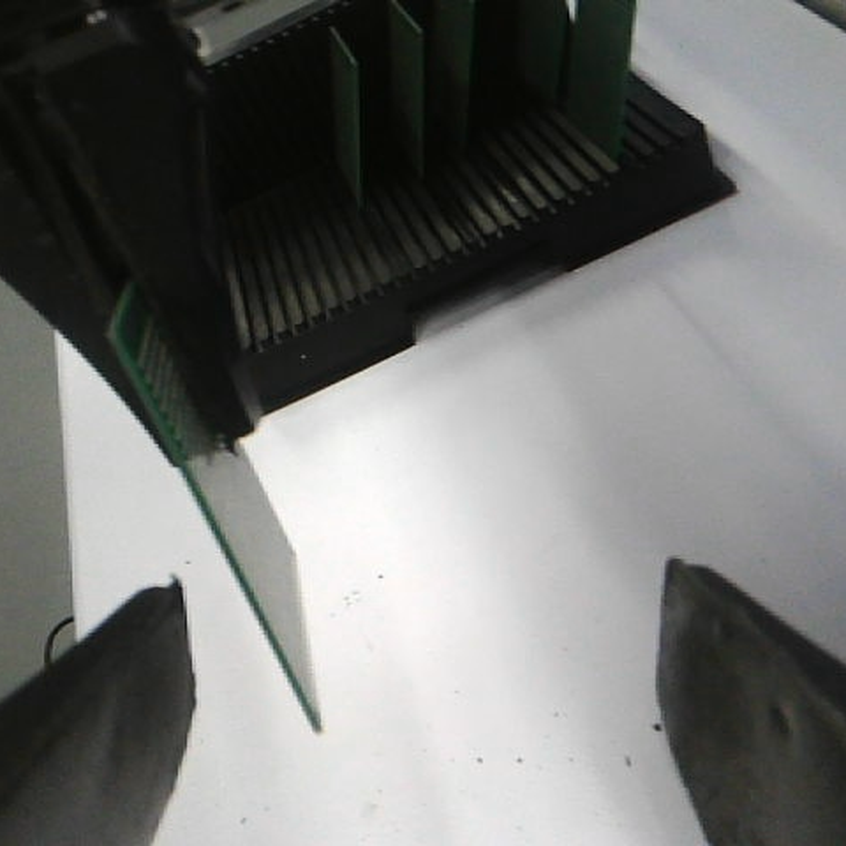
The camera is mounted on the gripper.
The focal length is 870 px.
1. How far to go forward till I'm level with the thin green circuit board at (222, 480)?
4.6 cm.
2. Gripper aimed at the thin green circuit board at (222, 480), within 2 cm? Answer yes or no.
No.
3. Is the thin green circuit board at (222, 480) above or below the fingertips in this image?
Above.
